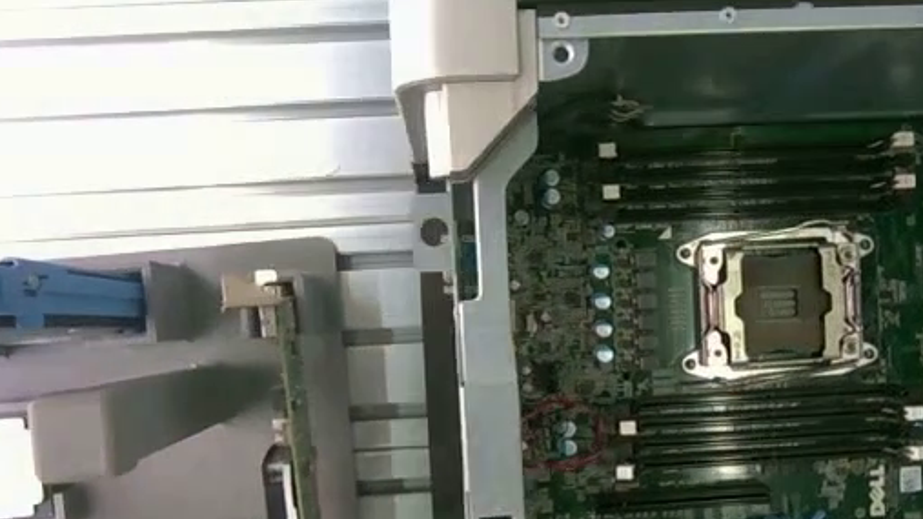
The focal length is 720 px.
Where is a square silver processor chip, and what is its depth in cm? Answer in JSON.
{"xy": [780, 310], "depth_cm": 36.2}
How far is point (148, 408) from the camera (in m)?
0.27
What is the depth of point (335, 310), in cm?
37.4
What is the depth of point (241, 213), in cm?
37.5
